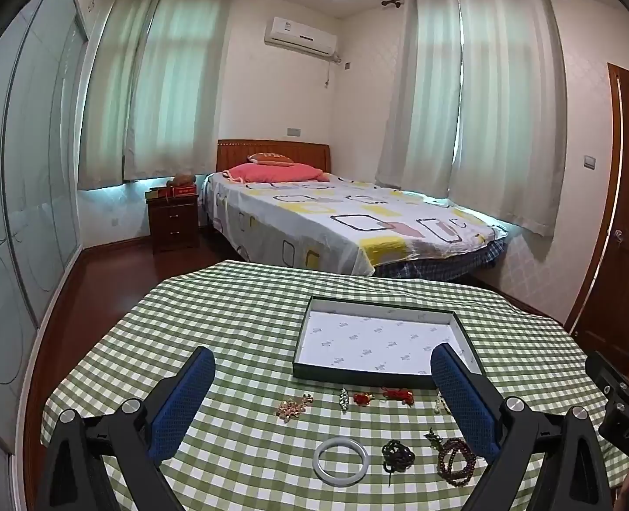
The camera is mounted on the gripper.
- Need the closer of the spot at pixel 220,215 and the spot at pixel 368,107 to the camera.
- the spot at pixel 220,215
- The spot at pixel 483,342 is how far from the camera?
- 48.7 centimetres
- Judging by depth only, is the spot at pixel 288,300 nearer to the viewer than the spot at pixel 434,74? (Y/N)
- Y
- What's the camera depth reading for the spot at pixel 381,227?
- 104.8 centimetres
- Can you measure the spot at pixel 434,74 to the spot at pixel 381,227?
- 172.1 centimetres
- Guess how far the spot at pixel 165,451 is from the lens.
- 5.9 centimetres
